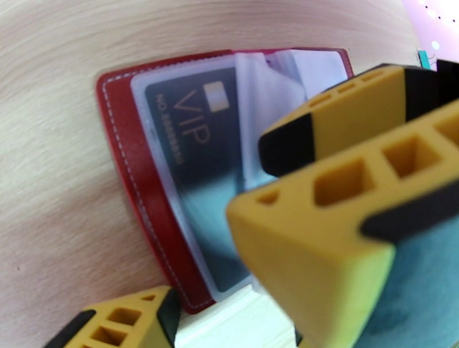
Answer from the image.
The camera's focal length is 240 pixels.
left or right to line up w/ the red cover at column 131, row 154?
left
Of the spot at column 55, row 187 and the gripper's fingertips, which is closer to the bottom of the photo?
the gripper's fingertips
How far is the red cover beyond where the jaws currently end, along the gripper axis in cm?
1.7
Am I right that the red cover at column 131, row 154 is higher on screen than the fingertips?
yes
